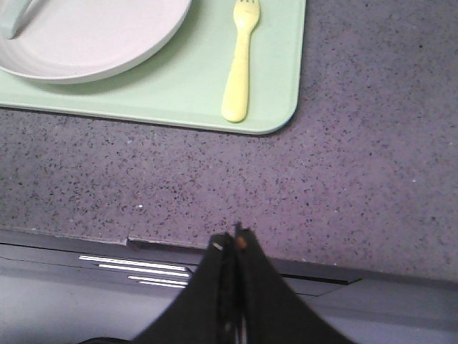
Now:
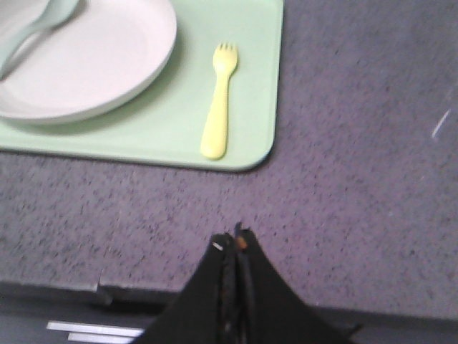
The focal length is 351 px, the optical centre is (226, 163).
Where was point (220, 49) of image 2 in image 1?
[241, 1]
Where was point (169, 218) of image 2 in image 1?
[191, 180]
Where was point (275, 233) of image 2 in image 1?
[296, 197]
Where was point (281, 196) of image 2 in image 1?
[303, 160]
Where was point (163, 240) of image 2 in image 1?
[187, 200]
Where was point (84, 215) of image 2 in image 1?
[109, 175]
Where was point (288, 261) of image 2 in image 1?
[308, 224]
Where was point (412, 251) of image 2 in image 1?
[433, 218]
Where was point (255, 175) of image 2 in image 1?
[277, 138]
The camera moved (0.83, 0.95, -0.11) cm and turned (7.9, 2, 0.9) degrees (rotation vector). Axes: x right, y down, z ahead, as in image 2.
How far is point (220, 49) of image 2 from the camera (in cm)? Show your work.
In image 1: (241, 1)
Lens distortion: small
Corrected for the turn = (241, 1) rotated by (-7.9, -2, -0.9) degrees = (226, 57)
Shift in y = 57 - 49 = 8 px, too small to triangulate
Depth by eye ≈ 40.1 cm
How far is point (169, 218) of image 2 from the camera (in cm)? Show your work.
In image 1: (191, 180)
Lens distortion: small
Corrected for the turn = (191, 180) rotated by (-7.9, -2, -0.9) degrees = (179, 230)
Shift in y = 230 - 218 = 12 px
Pixels from centre = 230 - 163 = 67 px
Depth = (focal length * move down - pixels from centre * move ahead) / shift = (351 * 0.95 - 67 * (-0.11)) / 12 = (333.45 - (-7.37)) / 12 = 340.82 / 12 = 28.4 cm
